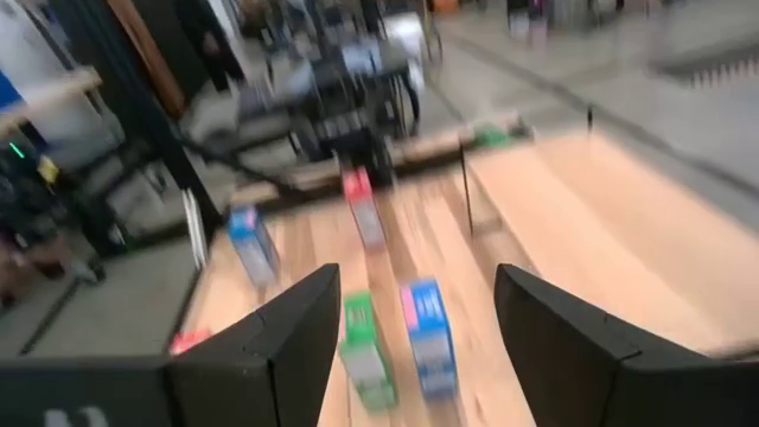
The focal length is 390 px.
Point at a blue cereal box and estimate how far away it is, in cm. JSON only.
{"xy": [425, 316], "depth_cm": 39.3}
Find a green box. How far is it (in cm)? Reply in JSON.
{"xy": [362, 345], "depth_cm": 38.5}
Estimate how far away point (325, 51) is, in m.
0.661
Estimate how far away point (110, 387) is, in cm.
3.5
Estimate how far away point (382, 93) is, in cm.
61.6
